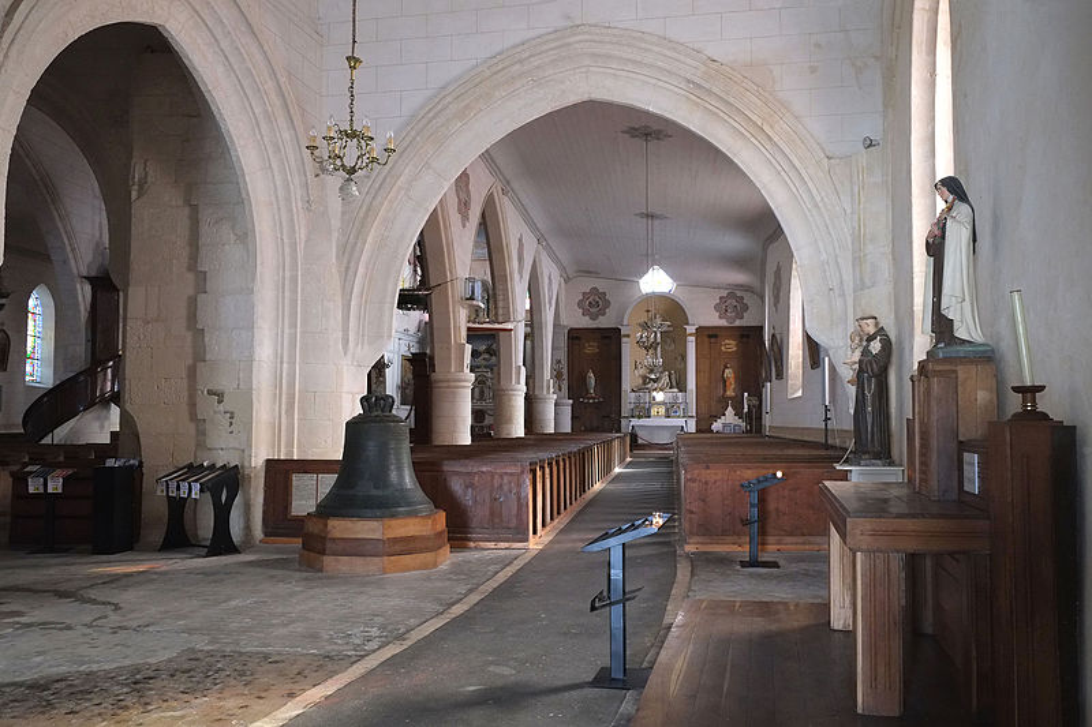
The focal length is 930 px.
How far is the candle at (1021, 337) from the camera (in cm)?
295.7
